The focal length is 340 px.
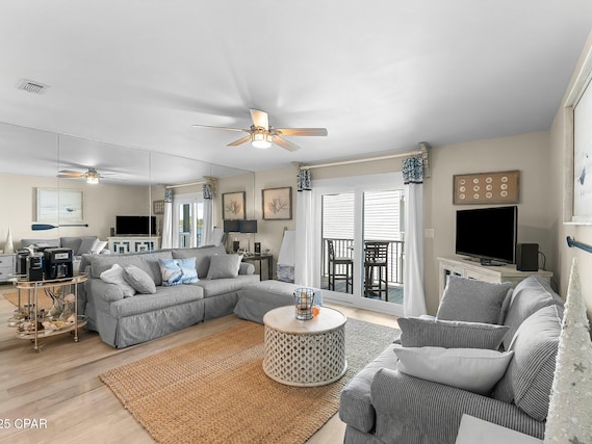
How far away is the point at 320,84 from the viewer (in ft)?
8.51

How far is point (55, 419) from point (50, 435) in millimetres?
159

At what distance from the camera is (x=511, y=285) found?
2.65 metres

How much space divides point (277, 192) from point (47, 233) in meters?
3.40

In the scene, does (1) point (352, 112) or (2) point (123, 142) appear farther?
(2) point (123, 142)

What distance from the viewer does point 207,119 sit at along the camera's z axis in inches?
131

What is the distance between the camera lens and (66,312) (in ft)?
12.1

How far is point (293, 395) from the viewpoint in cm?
250

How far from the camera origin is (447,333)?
1.66 m

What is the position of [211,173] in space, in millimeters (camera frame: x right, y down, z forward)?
(-1431, -835, 5787)

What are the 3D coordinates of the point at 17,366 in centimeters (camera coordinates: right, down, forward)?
(-243, 126, 300)

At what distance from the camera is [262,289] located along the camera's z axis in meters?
4.16

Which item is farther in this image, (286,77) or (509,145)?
(509,145)

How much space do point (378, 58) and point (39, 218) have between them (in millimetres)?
3969

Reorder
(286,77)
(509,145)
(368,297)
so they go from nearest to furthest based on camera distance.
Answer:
(286,77) < (509,145) < (368,297)

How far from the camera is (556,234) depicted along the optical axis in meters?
3.14

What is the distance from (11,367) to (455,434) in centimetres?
353

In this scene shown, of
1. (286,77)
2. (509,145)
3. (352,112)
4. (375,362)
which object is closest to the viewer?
(375,362)

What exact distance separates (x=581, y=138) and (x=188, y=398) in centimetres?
309

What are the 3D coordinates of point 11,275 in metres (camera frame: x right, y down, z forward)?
(-2.98, 0.56, 3.62)

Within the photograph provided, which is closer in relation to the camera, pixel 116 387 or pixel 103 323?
pixel 116 387

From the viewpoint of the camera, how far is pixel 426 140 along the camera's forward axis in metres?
4.14

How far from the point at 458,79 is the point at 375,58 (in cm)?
73
